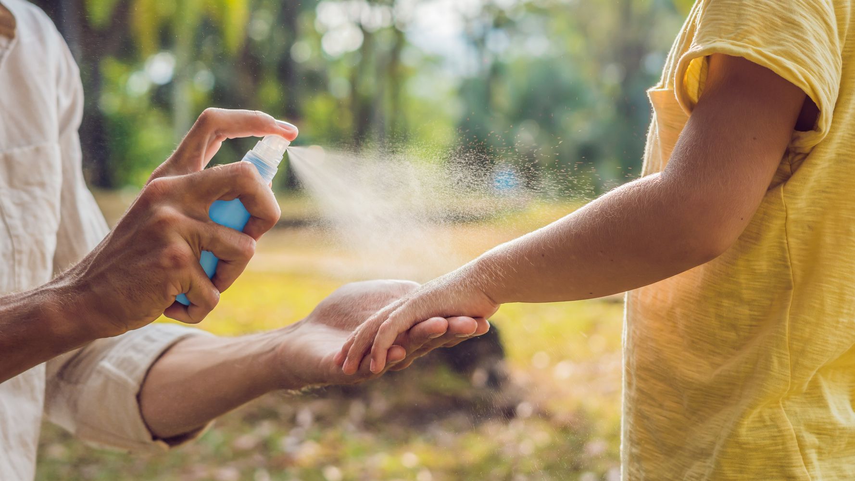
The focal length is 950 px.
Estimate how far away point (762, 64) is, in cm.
58.3
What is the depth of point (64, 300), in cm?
68.3
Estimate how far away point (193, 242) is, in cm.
65.6
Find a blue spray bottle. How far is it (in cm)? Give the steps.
Location: (235, 207)
Edges: (181, 301), (278, 135)
Size in pixels = √((278 − 181)² + (301 − 135)²) = 192 px
Physical size ≈ 14.0 cm
Depth = focal length × physical size / size in pixels = 950 × 14.0 / 192 = 69.3 cm
